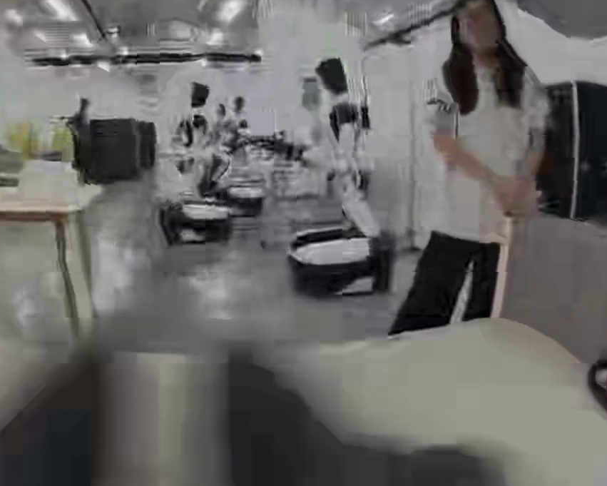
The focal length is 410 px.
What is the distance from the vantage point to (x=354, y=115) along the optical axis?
2445 mm

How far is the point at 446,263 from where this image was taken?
149.2cm

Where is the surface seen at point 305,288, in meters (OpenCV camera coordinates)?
(0.022, 0.305, 2.772)

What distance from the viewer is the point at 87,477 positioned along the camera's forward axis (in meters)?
0.61

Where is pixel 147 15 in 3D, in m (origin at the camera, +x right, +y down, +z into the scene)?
(-2.989, -4.593, 6.831)

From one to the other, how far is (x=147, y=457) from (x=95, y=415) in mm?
177

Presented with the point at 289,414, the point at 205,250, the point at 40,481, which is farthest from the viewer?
the point at 205,250

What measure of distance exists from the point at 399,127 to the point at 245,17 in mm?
4744

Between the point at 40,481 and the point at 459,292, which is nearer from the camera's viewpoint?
the point at 40,481

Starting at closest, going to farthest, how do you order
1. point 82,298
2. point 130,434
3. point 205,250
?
1. point 130,434
2. point 82,298
3. point 205,250

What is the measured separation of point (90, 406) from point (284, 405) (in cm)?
43.9

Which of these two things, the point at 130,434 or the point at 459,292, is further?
the point at 459,292

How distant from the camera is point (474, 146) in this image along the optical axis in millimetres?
1383

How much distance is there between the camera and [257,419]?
86.6 cm

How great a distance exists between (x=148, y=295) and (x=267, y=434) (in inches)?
81.62

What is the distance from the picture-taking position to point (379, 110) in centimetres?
401.7

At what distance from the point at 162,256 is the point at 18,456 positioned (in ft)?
10.01

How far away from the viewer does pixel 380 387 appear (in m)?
1.00

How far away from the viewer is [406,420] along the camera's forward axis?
2.841ft

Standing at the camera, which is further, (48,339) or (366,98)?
(366,98)

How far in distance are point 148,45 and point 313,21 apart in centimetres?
364.4

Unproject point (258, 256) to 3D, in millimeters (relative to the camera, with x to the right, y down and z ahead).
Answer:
(-389, 120, 3610)

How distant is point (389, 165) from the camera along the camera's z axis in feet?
13.15
